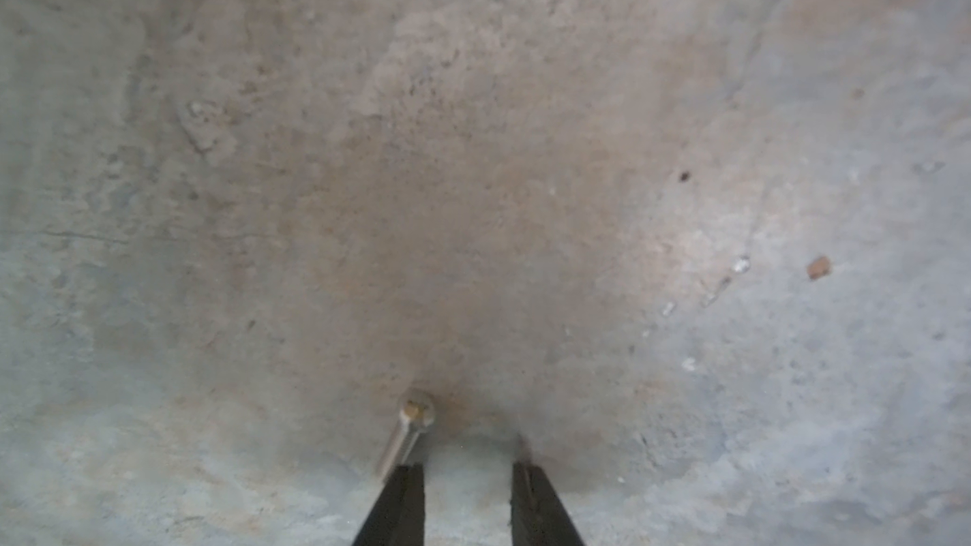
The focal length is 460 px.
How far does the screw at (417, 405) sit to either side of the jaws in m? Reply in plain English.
0.011 metres left, roughly.

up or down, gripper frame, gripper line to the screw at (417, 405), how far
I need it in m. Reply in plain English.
0.016 metres up relative to the gripper axis.

